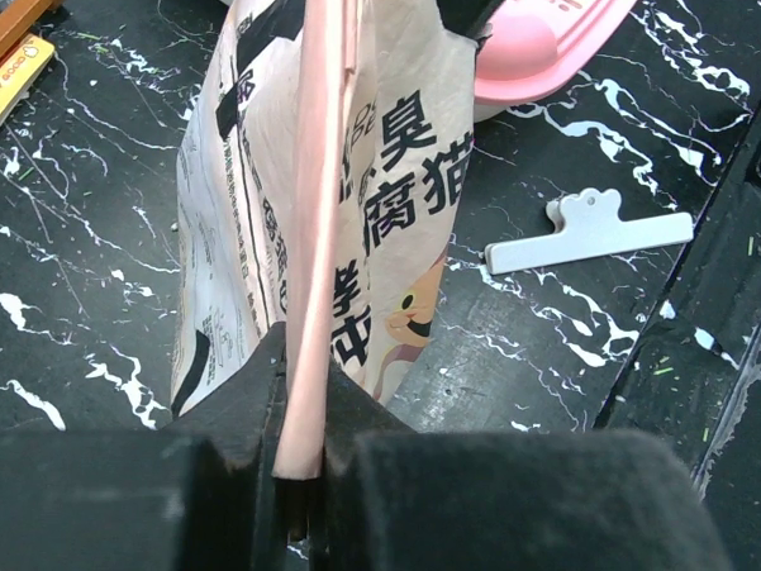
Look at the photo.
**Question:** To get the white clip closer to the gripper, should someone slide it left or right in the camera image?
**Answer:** left

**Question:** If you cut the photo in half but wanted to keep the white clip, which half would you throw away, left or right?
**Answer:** left

